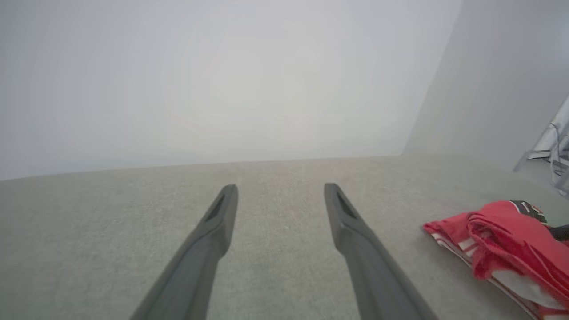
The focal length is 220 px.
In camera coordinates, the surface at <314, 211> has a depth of 259mm.
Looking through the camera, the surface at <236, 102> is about 498mm away.
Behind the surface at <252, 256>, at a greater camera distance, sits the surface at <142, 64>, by 207mm.
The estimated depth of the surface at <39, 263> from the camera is 185mm.
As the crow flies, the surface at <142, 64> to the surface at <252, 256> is 412mm.
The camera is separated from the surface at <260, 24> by 437mm.
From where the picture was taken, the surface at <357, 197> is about 287mm away.
